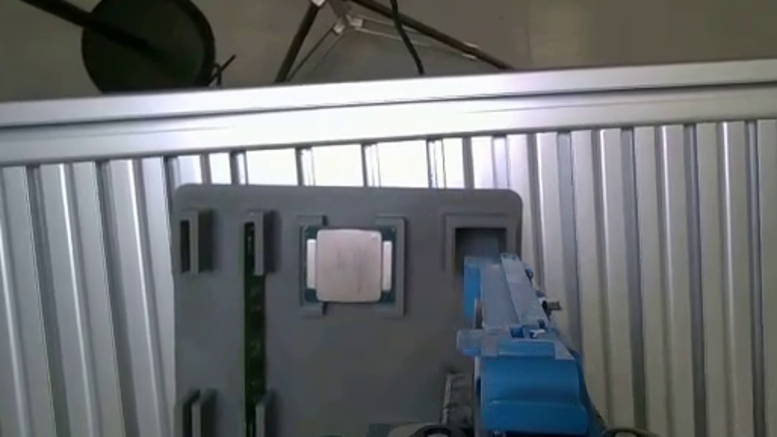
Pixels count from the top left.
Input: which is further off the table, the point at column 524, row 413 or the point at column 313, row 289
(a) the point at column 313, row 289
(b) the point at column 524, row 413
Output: b
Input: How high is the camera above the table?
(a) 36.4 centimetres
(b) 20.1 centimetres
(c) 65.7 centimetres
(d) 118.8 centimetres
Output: a
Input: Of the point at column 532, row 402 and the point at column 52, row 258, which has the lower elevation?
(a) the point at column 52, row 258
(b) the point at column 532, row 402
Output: a
